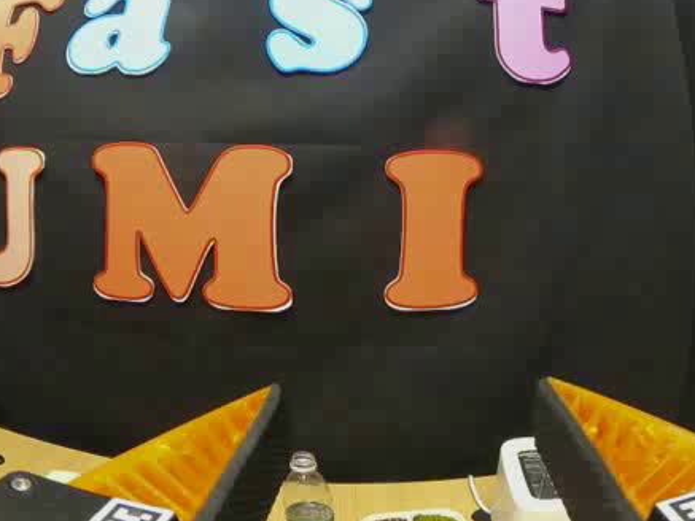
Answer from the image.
* **measured depth of the spot at pixel column 427, row 416:** 90.6 cm
* **the spot at pixel column 500, row 318 z distance from camera:** 88.8 cm
* **the spot at pixel column 309, row 129 ↔ the spot at pixel column 500, row 318 distance:** 50.8 cm
* **camera range to the spot at pixel column 61, row 10:** 80.6 cm
* **the spot at pixel column 609, row 385 range from camera:** 87.2 cm
* **est. distance the spot at pixel column 61, row 10 to the spot at pixel column 427, row 416:** 116.2 cm
